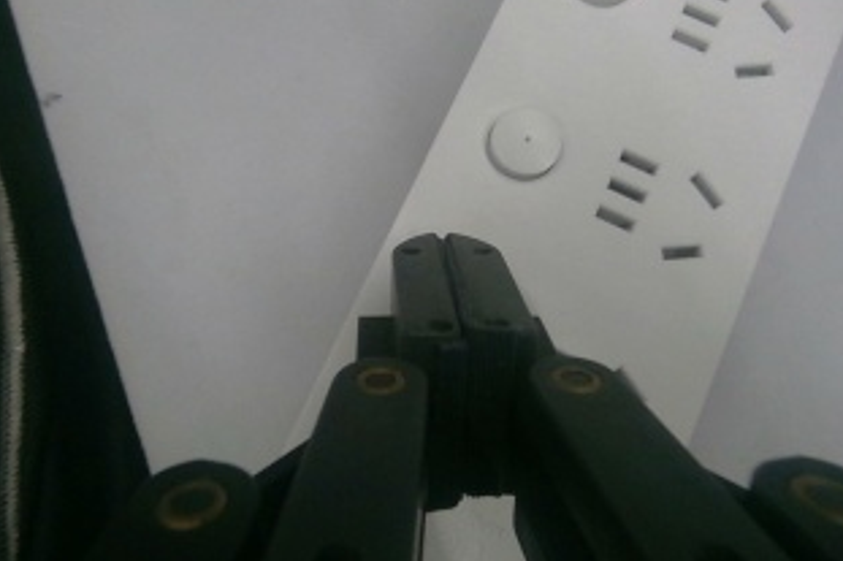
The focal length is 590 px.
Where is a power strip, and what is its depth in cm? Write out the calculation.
Position in the image: (611, 161)
Edge pixels: (442, 128), (761, 248)
Size in pixels = √((761 - 442)² + (248 - 128)²) = 341 px
Actual size ≈ 6.7 cm
Distance = focal length · actual size / size in pixels = 590 · 6.7 / 341 = 11.6 cm
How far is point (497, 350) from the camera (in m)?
0.073
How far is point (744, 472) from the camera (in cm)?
13.8
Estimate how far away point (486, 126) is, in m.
0.120
